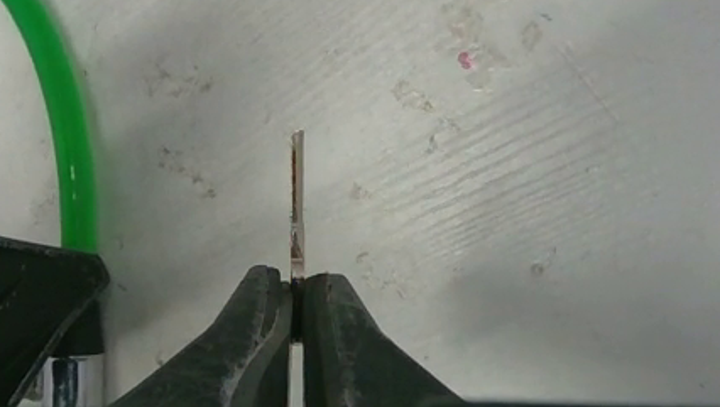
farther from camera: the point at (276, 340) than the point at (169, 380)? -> Yep.
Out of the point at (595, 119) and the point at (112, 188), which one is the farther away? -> The point at (112, 188).
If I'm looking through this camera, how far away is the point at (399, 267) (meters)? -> ~0.233 metres.
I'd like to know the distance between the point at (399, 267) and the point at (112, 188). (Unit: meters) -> ~0.117 metres.
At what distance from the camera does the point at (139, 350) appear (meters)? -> ~0.268 metres.
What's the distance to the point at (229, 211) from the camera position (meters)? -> ~0.256 metres.
